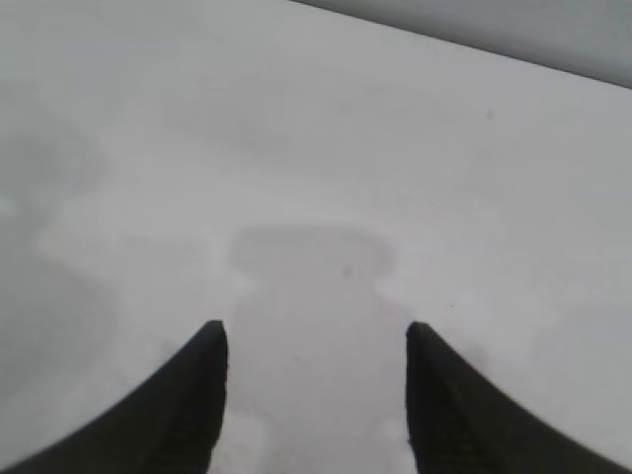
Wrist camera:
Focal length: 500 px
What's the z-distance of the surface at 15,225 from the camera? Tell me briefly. Seen from the camera, the surface at 15,225 lies at a depth of 0.29 m.
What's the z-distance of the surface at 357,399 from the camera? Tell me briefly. The surface at 357,399 sits 0.28 m from the camera.
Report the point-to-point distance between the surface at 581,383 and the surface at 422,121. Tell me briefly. A string stretched from the surface at 581,383 to the surface at 422,121 would measure 0.17 m.
